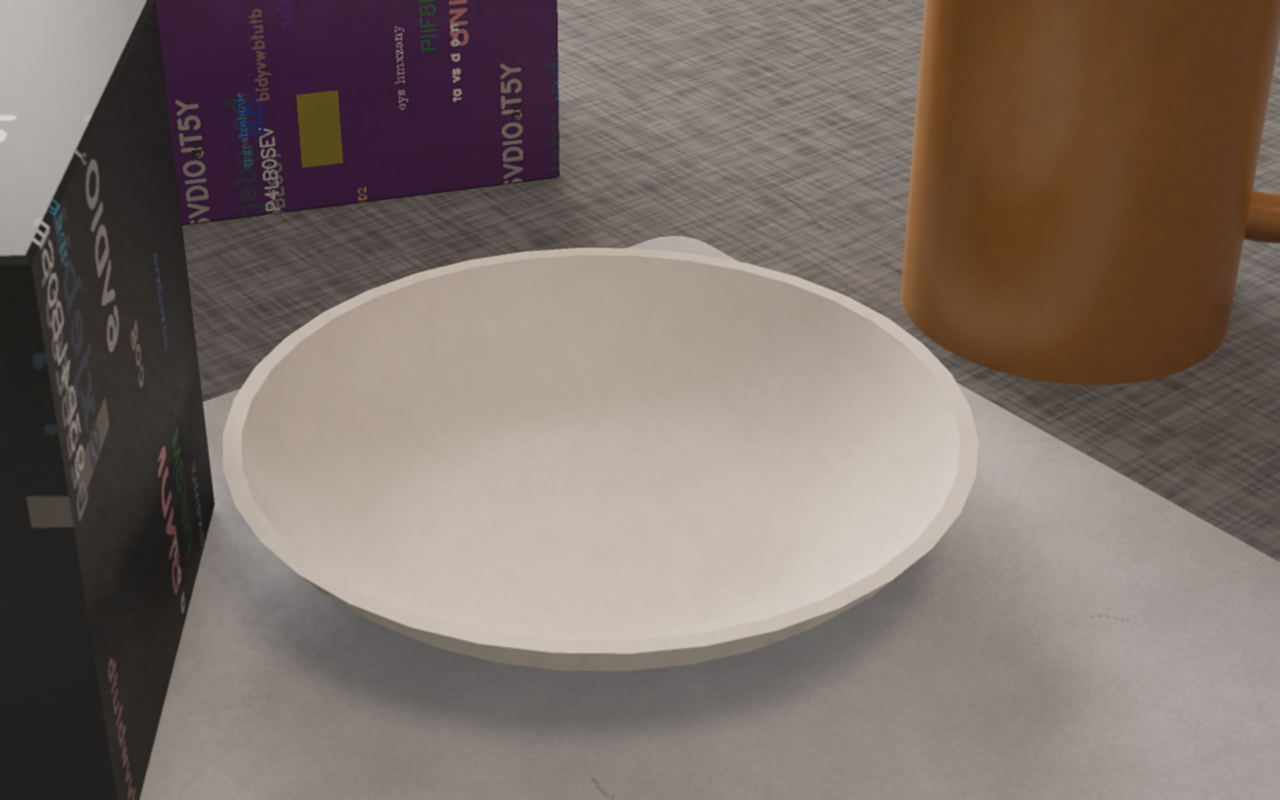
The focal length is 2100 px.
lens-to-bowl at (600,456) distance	37 cm
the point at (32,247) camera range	25 cm
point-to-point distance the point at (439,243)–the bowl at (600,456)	10 cm
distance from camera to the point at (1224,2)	37 cm
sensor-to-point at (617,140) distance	50 cm
